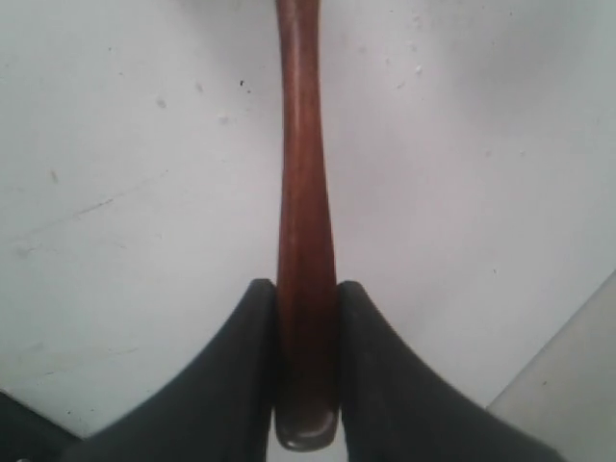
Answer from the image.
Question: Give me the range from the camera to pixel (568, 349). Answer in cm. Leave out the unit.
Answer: 48.1

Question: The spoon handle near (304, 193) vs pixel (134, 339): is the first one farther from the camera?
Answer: No.

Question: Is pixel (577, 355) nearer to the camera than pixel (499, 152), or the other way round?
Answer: pixel (499, 152)

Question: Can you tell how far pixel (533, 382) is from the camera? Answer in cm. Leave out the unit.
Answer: 46.6

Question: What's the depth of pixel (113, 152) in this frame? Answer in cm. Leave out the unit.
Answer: 23.7

